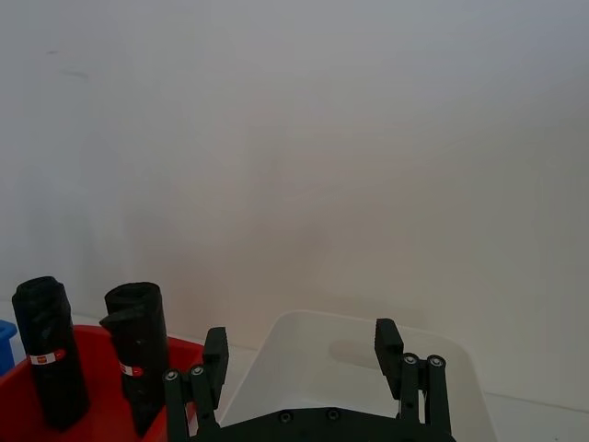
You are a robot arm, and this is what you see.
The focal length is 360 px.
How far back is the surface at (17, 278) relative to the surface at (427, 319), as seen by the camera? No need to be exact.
Approximately 130 mm.
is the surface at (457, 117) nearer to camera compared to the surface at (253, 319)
yes
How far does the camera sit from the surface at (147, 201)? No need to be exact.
Roughly 467 mm.
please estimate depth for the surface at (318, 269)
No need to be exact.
444 mm from the camera.
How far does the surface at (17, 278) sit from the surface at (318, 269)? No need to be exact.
approx 479 mm
